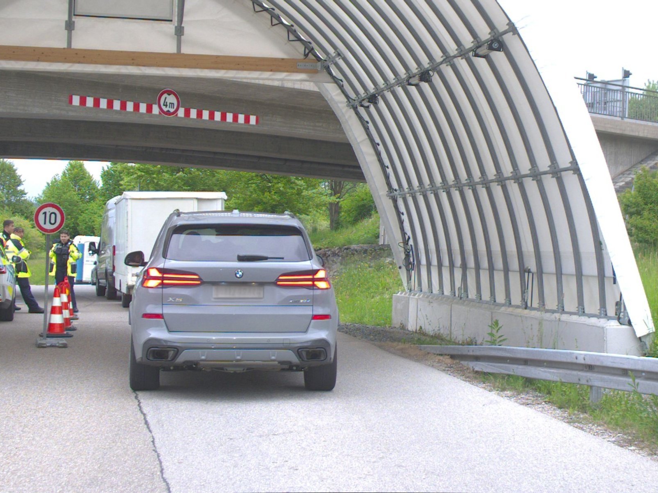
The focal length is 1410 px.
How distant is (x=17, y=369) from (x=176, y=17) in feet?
35.0

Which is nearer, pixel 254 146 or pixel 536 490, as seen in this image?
pixel 536 490

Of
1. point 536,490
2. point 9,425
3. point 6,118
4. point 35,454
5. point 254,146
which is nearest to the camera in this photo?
point 536,490

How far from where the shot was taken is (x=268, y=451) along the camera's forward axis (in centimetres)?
997

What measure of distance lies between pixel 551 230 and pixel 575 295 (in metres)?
0.93

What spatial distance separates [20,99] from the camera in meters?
35.5

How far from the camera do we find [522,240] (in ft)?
65.2

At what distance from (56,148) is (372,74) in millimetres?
25448

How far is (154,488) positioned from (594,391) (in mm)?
5694

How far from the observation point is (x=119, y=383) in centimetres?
1442

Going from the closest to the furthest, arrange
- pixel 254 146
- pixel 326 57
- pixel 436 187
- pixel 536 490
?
1. pixel 536 490
2. pixel 436 187
3. pixel 326 57
4. pixel 254 146

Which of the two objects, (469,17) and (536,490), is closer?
(536,490)

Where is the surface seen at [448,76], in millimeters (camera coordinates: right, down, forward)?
(1715, -2427, 20161)

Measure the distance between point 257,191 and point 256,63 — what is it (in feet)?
137

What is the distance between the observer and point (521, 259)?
2005cm

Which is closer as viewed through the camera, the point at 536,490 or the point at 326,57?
the point at 536,490

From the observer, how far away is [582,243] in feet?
57.7

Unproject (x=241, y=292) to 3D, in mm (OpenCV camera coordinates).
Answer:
(-788, 409, 12640)

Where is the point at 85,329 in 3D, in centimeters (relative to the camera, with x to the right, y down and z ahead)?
(-392, 133, 2271)

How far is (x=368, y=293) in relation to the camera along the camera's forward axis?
108 ft

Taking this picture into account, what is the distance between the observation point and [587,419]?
12.2 metres

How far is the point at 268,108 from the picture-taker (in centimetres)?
4014

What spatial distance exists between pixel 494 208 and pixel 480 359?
4055mm
